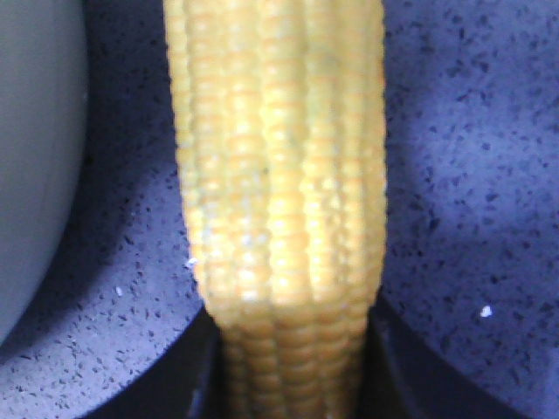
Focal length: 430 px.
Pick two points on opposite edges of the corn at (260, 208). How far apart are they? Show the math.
Physical span ≈ 4.3 cm
Endpoints: (183, 210), (386, 207)
Span in the image = √((386 - 183)² + (210 - 207)²) = 203 px
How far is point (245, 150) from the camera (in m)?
0.079
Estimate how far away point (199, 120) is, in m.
0.081
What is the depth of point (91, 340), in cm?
15.3
